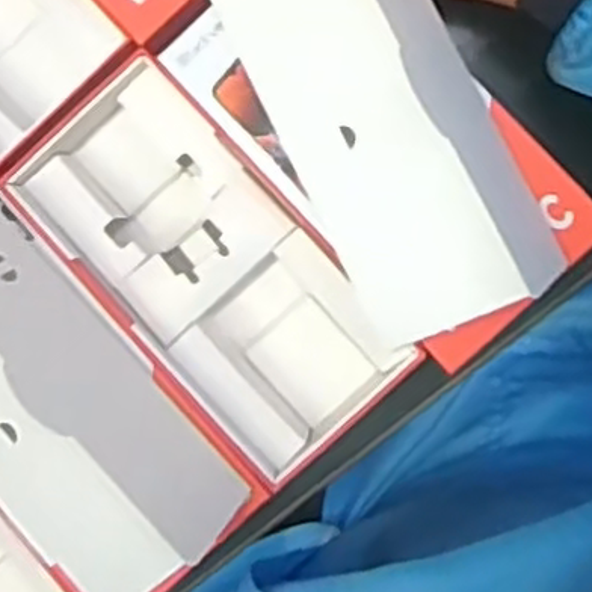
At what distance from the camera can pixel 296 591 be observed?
14.91 inches

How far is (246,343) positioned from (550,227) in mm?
146

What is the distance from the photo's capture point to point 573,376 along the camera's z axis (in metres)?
0.514

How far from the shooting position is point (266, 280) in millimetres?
454

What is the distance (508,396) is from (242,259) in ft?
0.572

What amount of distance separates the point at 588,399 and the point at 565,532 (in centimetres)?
17.2

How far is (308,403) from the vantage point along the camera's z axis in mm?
453

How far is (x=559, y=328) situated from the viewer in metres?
0.547

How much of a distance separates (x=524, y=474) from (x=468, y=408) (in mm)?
53

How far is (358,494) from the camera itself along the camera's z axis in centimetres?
50.6

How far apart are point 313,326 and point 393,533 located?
0.096m

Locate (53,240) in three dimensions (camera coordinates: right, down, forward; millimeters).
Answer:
(-104, -24, 410)

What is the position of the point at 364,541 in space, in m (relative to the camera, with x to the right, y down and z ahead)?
(0.029, 0.104, 0.438)

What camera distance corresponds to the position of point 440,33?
384mm

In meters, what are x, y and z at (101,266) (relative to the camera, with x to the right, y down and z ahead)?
(-0.086, -0.013, 0.426)

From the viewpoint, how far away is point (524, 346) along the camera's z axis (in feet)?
1.799

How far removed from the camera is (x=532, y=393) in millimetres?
513
